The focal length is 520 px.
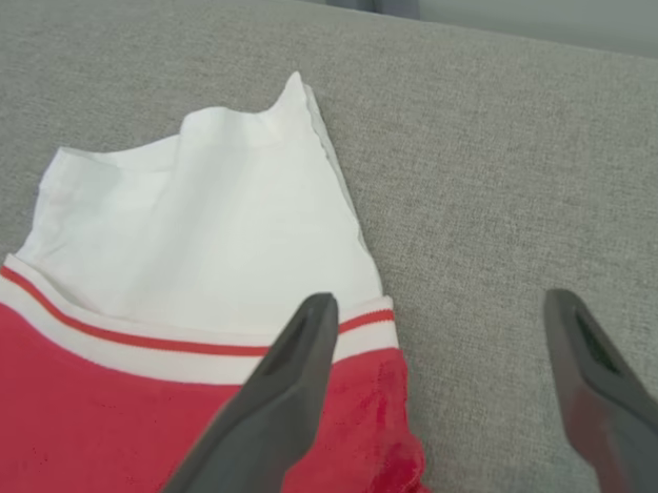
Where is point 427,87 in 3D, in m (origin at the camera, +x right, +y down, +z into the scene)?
(0.047, -0.074, 0.243)

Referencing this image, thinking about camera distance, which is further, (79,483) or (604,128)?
(604,128)

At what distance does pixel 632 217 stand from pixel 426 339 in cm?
9.8

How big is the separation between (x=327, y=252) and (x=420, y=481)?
0.292ft

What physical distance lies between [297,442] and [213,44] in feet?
0.784

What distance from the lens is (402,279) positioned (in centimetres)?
19.7

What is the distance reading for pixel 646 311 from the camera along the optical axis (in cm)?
17.5

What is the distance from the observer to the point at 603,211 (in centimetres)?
19.6

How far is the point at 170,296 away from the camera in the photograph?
209 mm

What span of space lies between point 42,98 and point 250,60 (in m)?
0.098

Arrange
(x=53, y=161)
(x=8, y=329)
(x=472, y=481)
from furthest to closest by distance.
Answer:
(x=53, y=161), (x=8, y=329), (x=472, y=481)

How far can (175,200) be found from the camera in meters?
0.225

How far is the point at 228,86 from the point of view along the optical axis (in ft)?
0.848

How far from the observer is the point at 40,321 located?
0.700 feet

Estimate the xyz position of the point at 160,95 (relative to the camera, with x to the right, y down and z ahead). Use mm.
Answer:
(-77, -70, 262)

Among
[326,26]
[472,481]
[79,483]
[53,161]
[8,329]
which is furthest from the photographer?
[326,26]

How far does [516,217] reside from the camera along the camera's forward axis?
0.201 meters

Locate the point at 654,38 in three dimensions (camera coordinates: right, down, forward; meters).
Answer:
(0.345, -0.224, 0.511)

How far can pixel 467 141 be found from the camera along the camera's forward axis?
224mm

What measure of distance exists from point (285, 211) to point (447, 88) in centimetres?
9.7

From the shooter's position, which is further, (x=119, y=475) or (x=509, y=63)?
(x=509, y=63)

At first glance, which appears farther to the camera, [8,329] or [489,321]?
[8,329]

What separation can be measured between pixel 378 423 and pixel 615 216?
0.124 m
